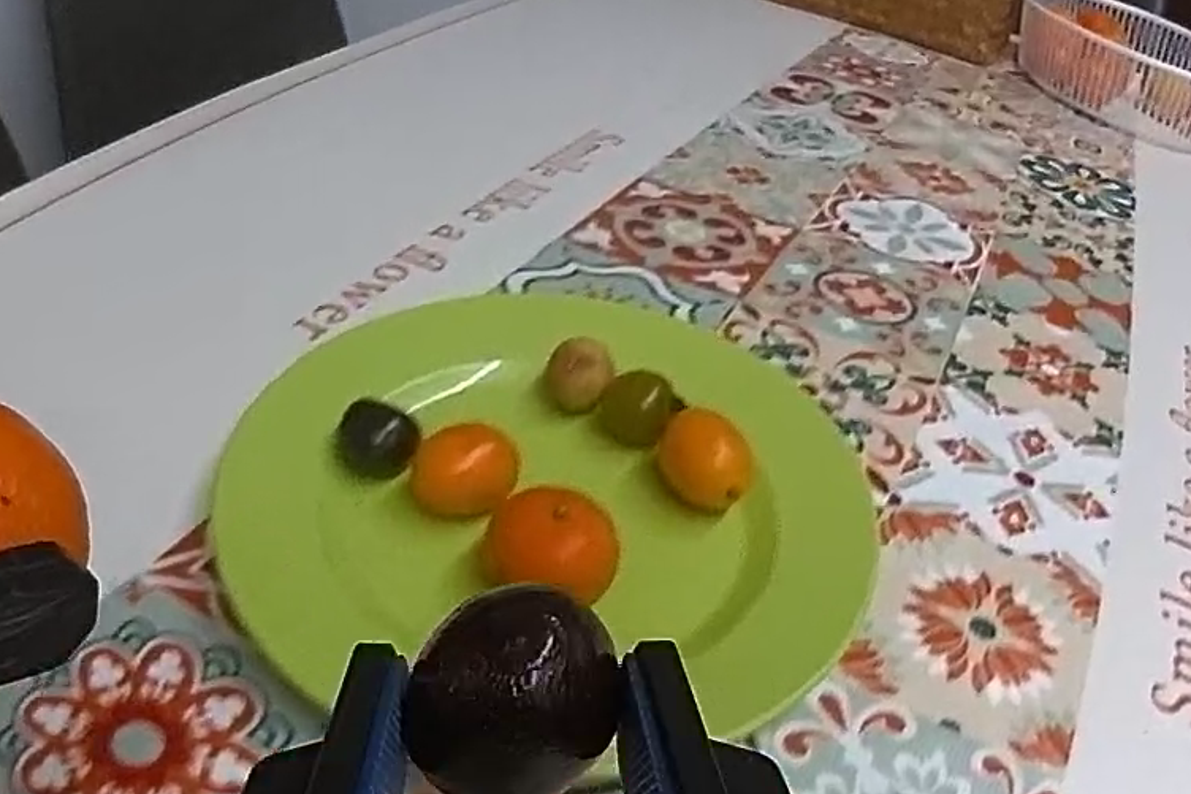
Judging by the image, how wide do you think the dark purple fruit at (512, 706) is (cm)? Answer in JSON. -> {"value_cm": 2.8}
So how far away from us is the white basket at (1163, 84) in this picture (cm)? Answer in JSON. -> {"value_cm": 66.9}
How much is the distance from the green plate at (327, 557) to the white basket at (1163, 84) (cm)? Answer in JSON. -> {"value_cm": 78.4}
